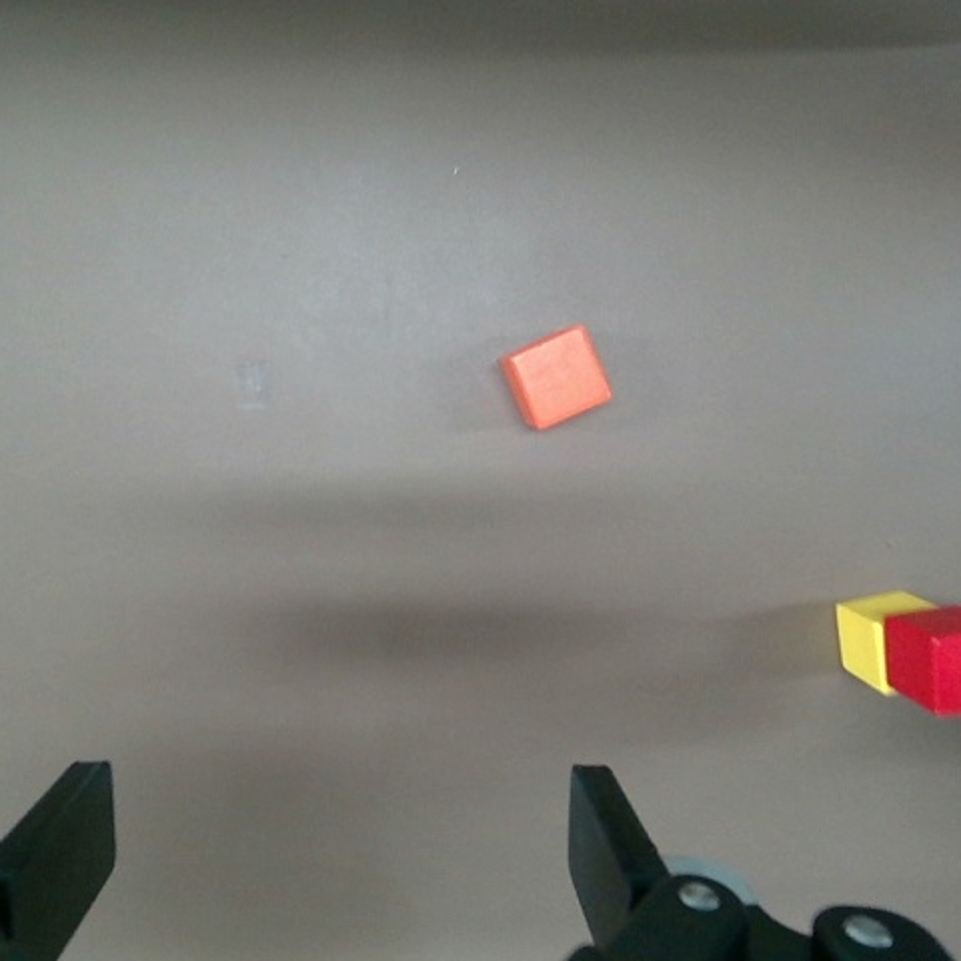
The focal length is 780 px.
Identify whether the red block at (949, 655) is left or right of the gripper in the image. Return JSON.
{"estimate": "right"}

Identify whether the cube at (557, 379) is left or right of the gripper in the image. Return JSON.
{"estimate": "right"}

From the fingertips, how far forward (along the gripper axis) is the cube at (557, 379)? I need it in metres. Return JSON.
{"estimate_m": 0.322}

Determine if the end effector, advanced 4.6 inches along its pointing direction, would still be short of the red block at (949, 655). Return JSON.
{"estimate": true}

